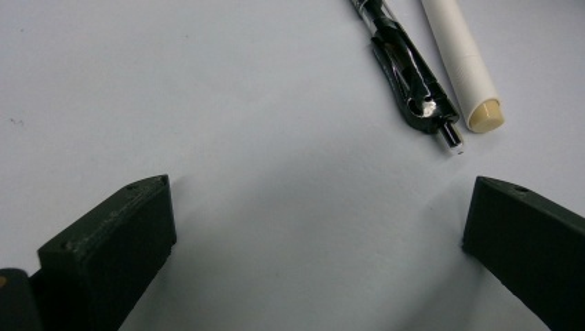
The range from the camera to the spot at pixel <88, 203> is 105 millimetres.
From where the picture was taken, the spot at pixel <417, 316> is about 89 millimetres away.
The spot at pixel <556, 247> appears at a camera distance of 60 millimetres.
